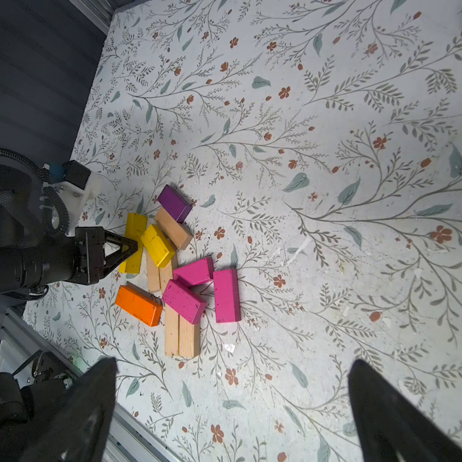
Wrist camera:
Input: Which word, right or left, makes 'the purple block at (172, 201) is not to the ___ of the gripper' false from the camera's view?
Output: left
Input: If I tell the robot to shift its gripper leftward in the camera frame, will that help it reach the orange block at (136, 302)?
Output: yes
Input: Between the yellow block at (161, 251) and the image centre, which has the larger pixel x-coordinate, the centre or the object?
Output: the centre
